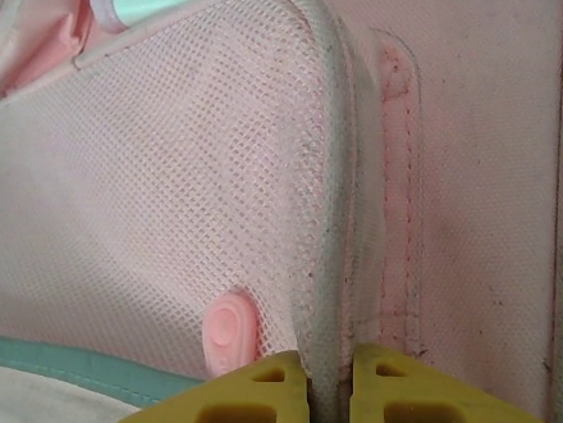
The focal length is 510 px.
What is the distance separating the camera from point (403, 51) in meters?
0.141

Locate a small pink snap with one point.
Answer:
[230, 336]

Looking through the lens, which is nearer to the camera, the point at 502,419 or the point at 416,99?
the point at 502,419

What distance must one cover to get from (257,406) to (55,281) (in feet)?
0.406

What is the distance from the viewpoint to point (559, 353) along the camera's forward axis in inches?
4.32

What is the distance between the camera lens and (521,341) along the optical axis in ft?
0.380

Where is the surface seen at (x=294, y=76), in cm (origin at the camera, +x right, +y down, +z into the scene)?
(0.3, -2.6, 9.5)

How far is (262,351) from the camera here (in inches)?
4.36

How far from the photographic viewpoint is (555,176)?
0.380 ft

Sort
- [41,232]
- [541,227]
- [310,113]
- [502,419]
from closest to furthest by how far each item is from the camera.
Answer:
1. [502,419]
2. [310,113]
3. [541,227]
4. [41,232]

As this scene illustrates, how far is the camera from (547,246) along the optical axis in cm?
11.5

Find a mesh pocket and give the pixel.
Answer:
[140,180]

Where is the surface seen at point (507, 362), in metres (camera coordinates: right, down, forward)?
(0.054, 0.036, 0.117)

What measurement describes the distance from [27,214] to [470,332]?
0.159m

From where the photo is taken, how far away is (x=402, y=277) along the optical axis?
13.1 centimetres

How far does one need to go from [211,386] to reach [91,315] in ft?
0.318

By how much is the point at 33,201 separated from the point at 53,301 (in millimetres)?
38

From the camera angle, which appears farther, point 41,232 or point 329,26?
point 41,232

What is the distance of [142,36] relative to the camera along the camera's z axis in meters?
0.143
